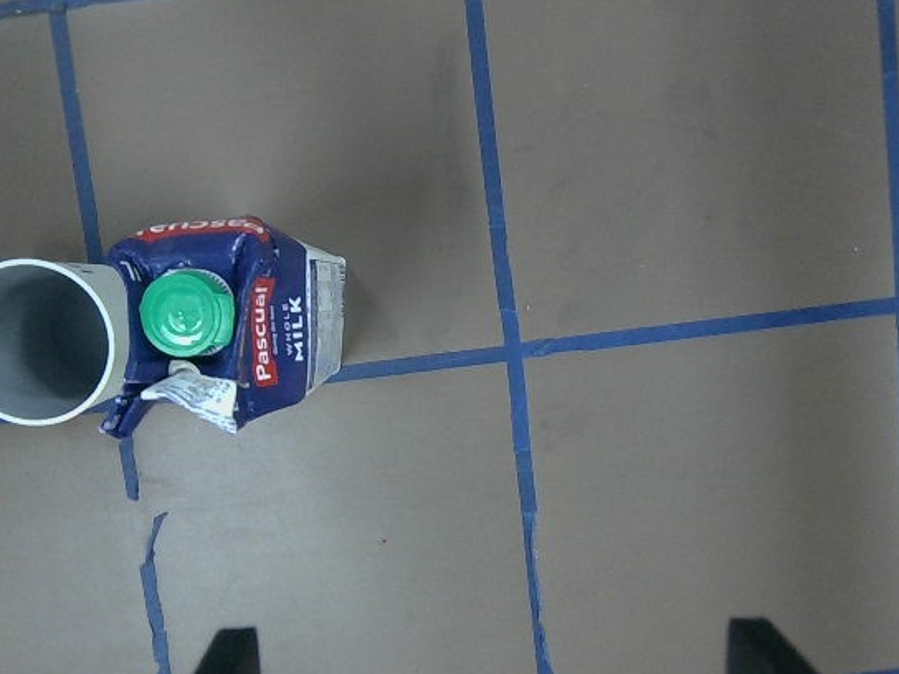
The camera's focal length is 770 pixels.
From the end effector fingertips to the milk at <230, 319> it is 21.4 cm.
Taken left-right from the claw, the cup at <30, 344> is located 24.7 cm left.
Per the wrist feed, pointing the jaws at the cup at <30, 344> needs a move up.
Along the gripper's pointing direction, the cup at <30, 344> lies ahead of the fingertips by 29.3 cm.
